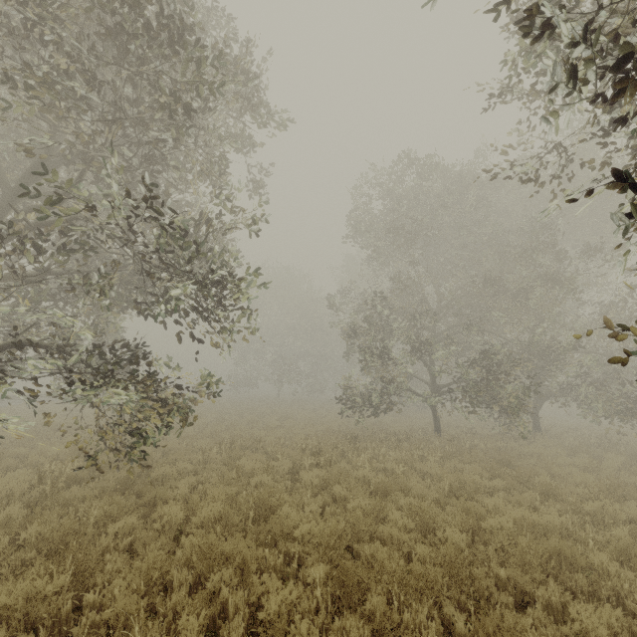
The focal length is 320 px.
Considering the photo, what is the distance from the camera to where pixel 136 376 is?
6.73 metres

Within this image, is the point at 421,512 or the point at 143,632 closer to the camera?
the point at 143,632

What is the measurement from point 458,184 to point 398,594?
16048 millimetres

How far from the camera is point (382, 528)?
18.7 feet

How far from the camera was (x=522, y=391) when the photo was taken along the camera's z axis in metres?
11.8

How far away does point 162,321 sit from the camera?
6965mm

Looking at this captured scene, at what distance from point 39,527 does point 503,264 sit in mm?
17711

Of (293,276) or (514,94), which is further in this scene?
(293,276)

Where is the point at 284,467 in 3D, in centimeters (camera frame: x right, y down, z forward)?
(-105, 457, 977)

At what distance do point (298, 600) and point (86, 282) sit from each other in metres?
6.62

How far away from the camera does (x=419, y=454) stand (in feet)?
38.3

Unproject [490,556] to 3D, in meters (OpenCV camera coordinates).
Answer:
(2.84, 3.95, 5.27)

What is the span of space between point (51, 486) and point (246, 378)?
3037 cm

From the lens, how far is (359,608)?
3.93 m

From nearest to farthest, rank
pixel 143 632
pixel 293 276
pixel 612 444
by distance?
pixel 143 632
pixel 612 444
pixel 293 276

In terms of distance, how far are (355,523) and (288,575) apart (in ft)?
5.02

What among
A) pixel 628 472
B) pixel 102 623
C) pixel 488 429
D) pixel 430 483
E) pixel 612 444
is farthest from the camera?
pixel 488 429

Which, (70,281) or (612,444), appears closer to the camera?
(70,281)

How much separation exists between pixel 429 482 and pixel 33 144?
11.4 meters

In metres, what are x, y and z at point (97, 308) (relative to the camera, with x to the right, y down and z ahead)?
(-6.86, -0.32, 9.86)

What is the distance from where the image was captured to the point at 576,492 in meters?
8.45
